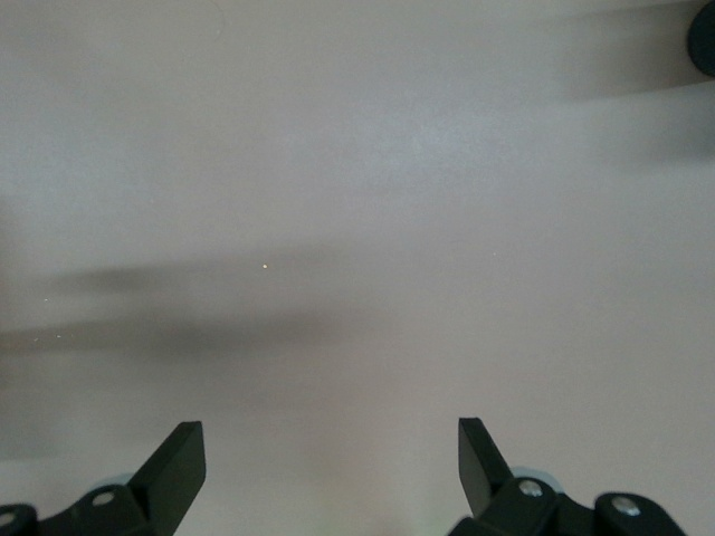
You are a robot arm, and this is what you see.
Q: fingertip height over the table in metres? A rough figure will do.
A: 0.42
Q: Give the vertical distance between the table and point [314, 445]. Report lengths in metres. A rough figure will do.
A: 0.00
